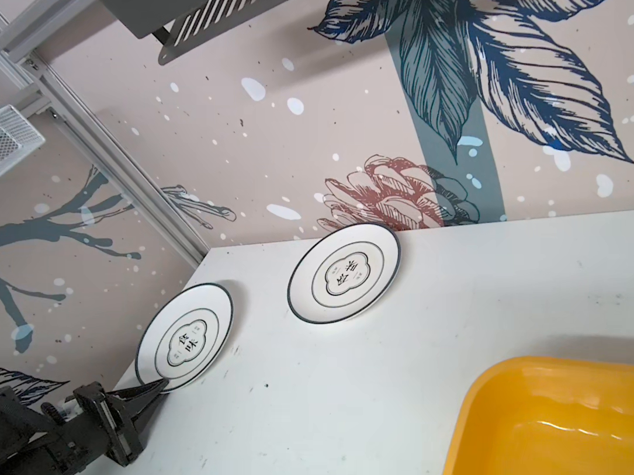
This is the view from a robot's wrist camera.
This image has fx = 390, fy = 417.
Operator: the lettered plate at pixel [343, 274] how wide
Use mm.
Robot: 183 millimetres.
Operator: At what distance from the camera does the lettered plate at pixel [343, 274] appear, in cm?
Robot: 57.9 centimetres.
